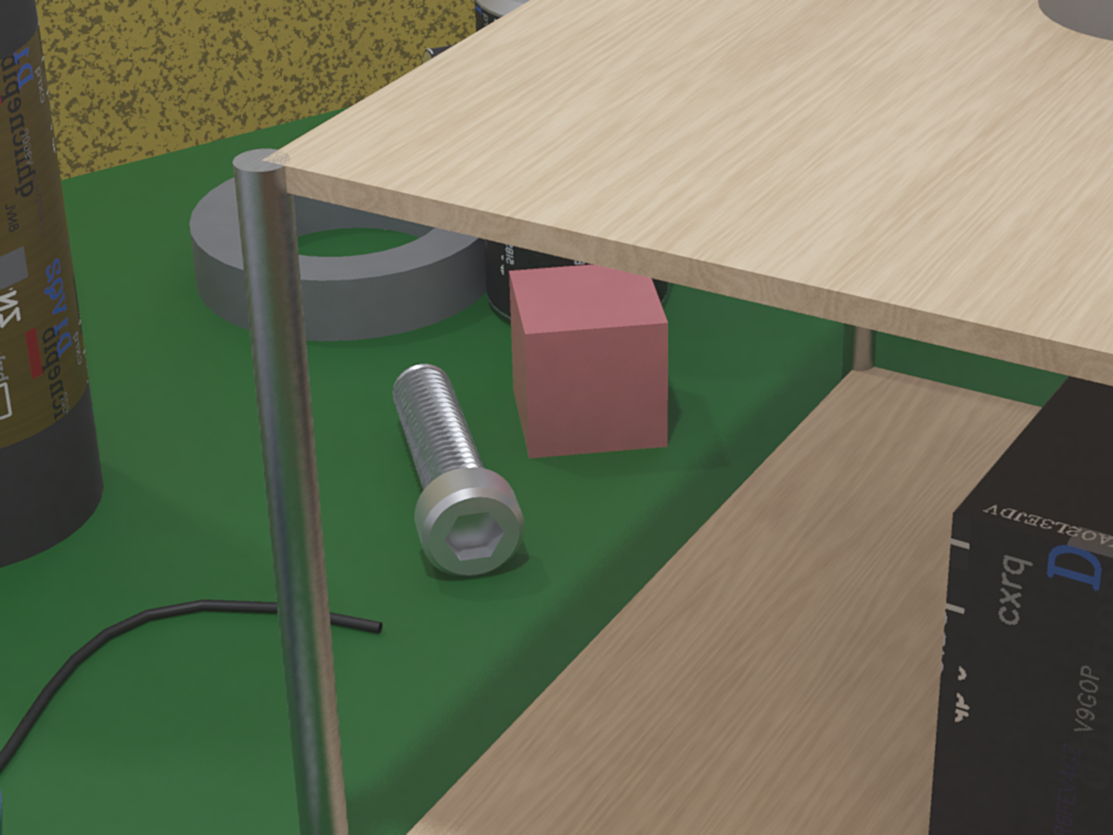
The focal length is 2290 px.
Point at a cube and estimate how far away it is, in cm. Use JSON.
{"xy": [588, 360], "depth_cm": 72.7}
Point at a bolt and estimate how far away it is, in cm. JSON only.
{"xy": [454, 481], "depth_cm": 67.2}
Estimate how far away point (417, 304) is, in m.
0.817
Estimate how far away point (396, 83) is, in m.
0.485
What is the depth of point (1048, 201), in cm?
42.6
